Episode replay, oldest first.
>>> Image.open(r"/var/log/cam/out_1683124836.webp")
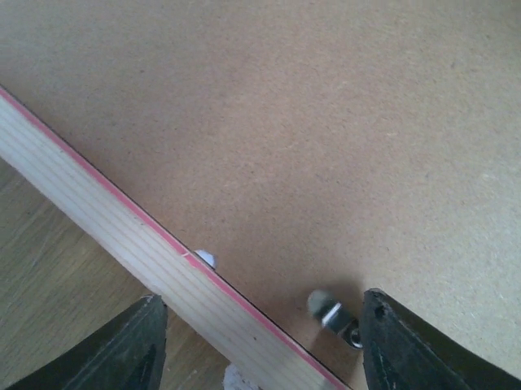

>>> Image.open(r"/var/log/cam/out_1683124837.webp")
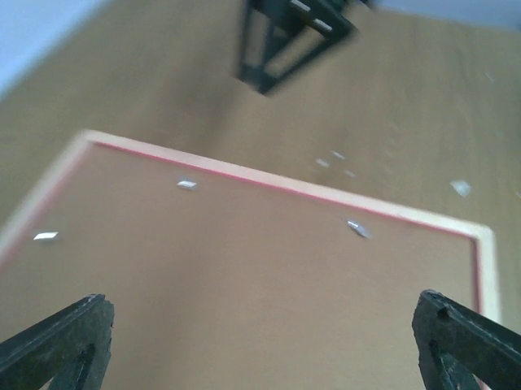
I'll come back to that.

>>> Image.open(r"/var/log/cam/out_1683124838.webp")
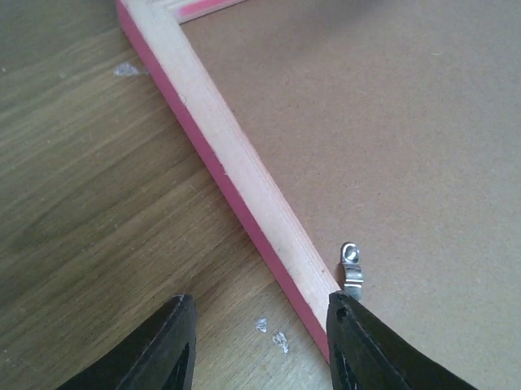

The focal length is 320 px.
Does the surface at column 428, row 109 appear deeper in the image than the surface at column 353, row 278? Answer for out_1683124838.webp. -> yes
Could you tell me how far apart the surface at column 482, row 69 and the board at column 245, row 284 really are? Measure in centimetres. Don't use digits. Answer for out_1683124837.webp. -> forty-four centimetres
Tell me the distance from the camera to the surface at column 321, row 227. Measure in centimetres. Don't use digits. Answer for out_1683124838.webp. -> fourteen centimetres
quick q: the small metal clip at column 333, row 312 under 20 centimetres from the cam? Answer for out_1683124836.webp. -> yes
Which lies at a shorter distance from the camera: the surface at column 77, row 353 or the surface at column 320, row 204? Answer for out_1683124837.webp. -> the surface at column 77, row 353
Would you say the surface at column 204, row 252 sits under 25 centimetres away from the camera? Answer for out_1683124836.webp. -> yes
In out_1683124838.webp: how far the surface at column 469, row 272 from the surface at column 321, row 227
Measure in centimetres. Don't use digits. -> eight centimetres
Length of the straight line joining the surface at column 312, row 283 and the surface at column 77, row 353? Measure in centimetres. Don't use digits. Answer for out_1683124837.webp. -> twenty-three centimetres
